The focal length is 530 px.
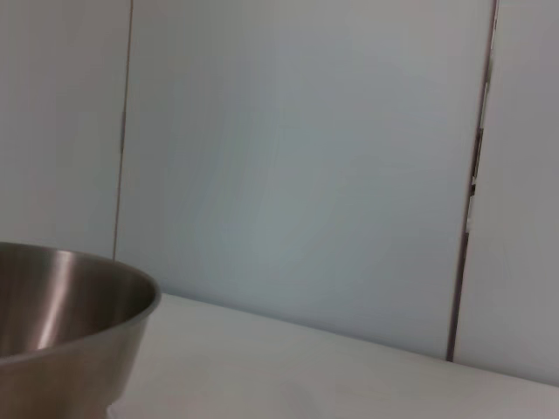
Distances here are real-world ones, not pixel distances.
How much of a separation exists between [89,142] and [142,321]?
48.6 centimetres

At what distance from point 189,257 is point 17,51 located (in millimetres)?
360

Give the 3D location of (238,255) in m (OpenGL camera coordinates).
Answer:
(-0.052, -0.049, -0.580)

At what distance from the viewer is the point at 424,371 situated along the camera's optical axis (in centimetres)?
45.1

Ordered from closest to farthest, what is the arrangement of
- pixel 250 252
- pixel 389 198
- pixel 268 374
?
pixel 268 374 → pixel 389 198 → pixel 250 252

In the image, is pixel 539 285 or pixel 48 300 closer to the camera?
pixel 48 300

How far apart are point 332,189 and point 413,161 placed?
84 mm

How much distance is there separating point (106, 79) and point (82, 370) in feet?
1.685

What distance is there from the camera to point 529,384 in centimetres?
44.2

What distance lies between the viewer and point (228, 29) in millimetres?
568

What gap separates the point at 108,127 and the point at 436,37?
391mm

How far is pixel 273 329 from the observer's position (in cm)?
51.7

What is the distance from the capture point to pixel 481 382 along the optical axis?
17.25 inches

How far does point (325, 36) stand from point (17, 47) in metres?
0.423

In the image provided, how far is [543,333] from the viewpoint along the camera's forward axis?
44.6 cm

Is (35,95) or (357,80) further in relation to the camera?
(35,95)

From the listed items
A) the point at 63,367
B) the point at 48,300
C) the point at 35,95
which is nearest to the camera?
the point at 63,367

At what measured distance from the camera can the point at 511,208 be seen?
0.452 metres

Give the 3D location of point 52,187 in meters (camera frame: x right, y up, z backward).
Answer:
(-0.299, 0.030, -0.686)

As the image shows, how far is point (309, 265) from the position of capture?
54.1cm

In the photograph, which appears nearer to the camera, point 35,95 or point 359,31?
point 359,31

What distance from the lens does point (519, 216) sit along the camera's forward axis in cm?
44.9

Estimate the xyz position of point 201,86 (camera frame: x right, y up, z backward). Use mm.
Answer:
(-93, 137, -587)
